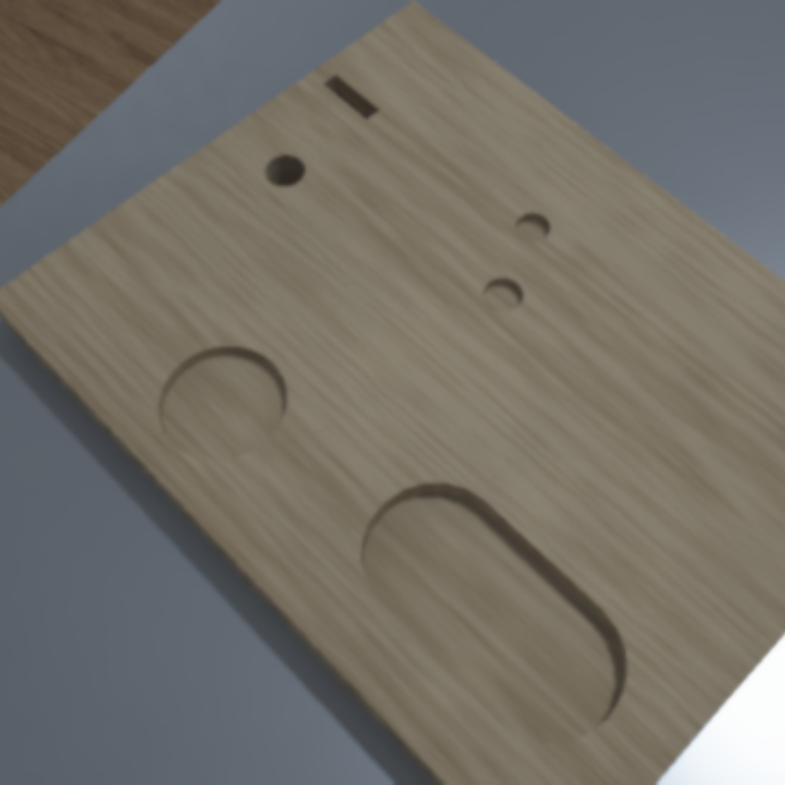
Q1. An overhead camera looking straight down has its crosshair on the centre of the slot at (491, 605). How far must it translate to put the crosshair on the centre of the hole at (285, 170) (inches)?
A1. 5.5

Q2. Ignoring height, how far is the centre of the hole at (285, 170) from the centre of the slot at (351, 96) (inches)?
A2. 1.3

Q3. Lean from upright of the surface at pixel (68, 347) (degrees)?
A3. 90

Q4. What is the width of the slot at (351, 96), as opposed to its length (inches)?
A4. 0.2

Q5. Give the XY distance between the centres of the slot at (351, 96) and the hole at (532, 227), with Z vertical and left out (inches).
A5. 2.8

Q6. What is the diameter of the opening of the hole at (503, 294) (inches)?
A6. 0.4

